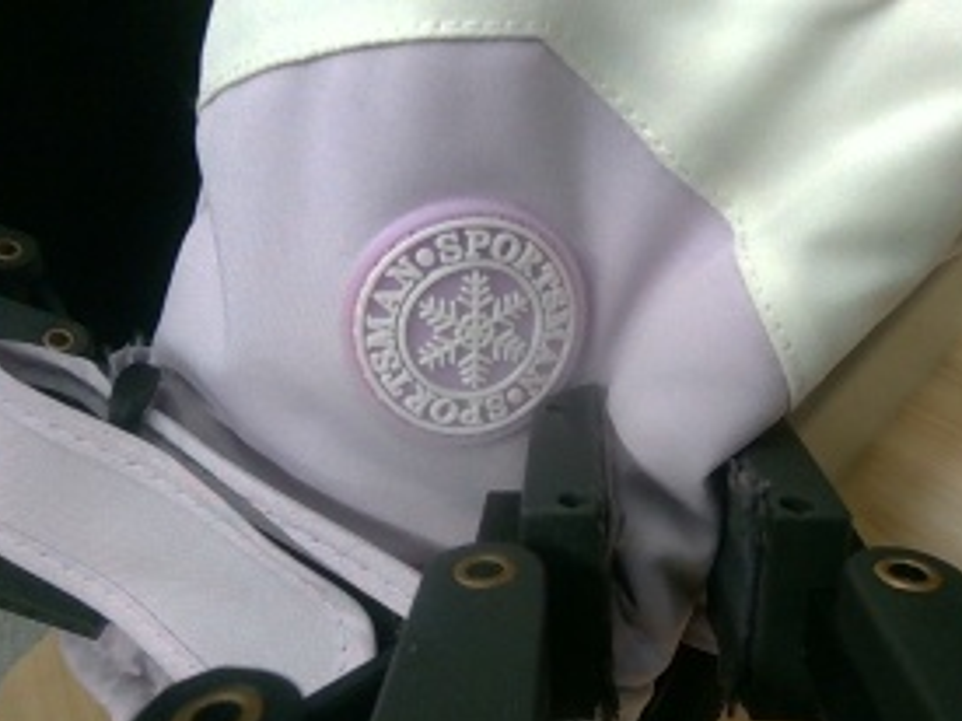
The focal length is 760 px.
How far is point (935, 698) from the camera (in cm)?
5.3
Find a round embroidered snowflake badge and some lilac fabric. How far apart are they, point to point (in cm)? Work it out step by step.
Round embroidered snowflake badge: pixel (463, 323), depth: about 8.3 cm
Lilac fabric: pixel (655, 509), depth: about 8.6 cm
Offset in the image plane: about 3.0 cm
Depth offset = 8.6 - 8.3 = 0.3 cm
Distance = sqrt(offset in the image plane^2 + depth offset^2) = sqrt(3.0^2 + 0.3^2) = 3.0 cm
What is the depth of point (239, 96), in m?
0.081
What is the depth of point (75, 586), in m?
0.115
